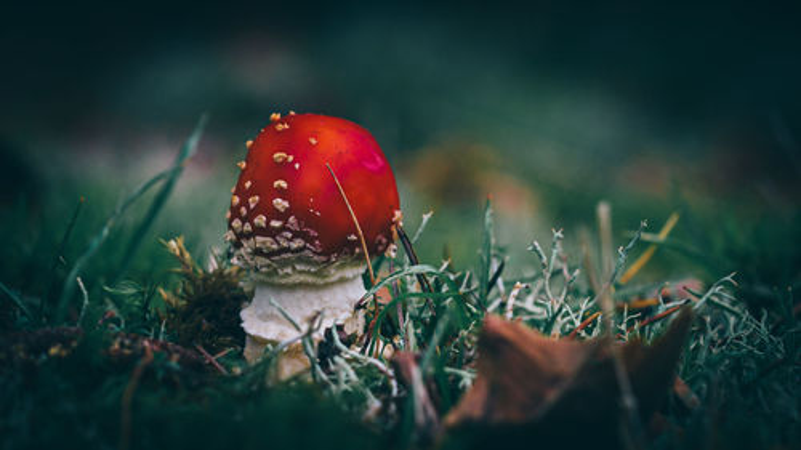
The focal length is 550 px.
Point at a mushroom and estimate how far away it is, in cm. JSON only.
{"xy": [309, 228], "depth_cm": 15.8}
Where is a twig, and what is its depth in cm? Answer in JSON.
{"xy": [415, 263], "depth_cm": 17.5}
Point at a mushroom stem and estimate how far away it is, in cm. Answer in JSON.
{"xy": [300, 311], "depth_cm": 17.3}
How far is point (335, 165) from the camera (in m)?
0.160
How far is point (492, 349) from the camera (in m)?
0.118
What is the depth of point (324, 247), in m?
0.159
